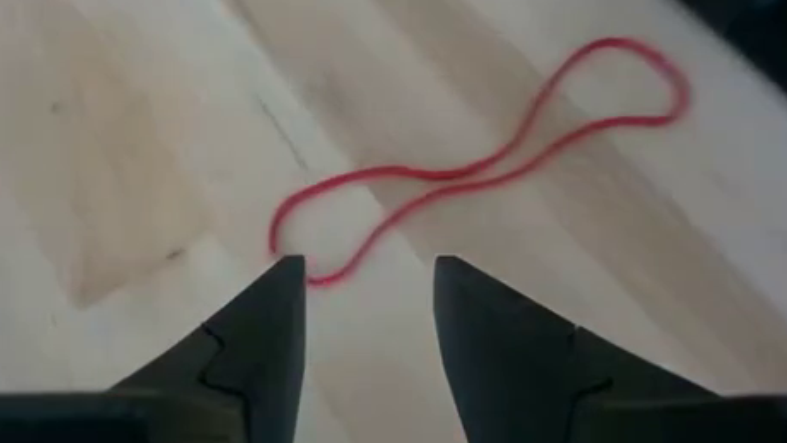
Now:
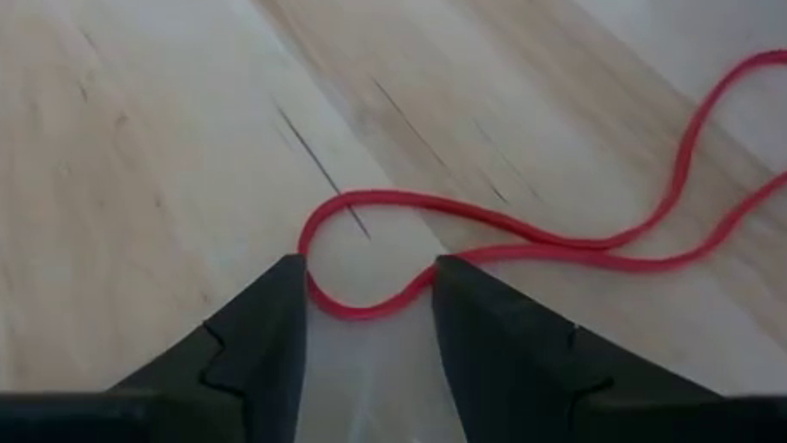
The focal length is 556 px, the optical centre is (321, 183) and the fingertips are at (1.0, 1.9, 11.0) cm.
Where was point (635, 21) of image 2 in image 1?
[516, 15]
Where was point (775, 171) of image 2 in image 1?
[592, 121]
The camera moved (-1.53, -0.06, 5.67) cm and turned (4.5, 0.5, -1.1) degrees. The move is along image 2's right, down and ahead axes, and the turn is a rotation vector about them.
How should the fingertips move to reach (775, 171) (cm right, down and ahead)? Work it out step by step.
Match in image 1: (592, 121)
Lens distortion: small
Corrected for the turn = (592, 121) rotated by (-4.5, -0.5, 1.1) degrees = (585, 170)
Shift in x = 585 - 775 = -190 px
Pixels from centre = 585 - 321 = 264 px
Depth = (focal length * move right - pixels from centre * move ahead) / shift = (556 * (-1.53) - 264 * 5.67) / (-190) = (-850.68 - 1496.88) / (-190) = -2347.56 / (-190) = 12.4 cm
Right of the camera ≈ 10.3 cm
Down from the camera ≈ -0.3 cm
From the fingertips = (right, down, depth) - fingertips = (10.3, -0.3, 12.4) - (1.0, 1.9, 11.0) = (9.3, -2.2, 1.4) cm
Between the fingers? no
